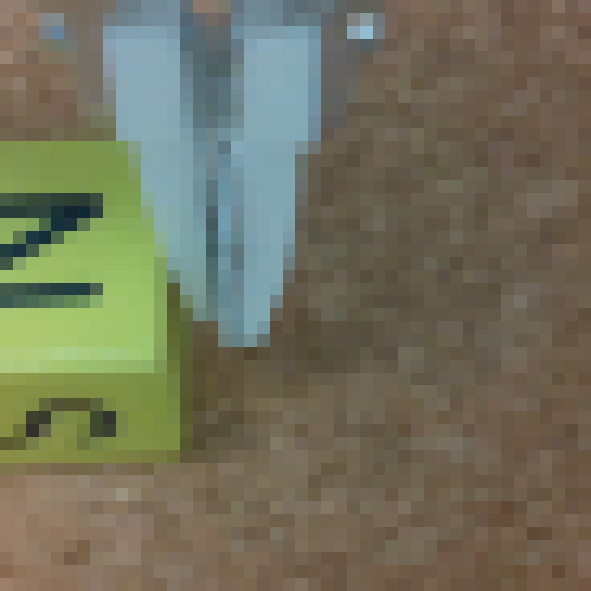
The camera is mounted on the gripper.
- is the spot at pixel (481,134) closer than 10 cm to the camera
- No.
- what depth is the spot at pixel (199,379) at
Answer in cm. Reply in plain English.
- Looks like 19.7 cm.
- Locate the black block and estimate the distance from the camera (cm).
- I'd need a view that shows the black block, and this one doesn't.
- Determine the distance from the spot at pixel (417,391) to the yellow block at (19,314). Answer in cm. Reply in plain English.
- Roughly 8.1 cm.
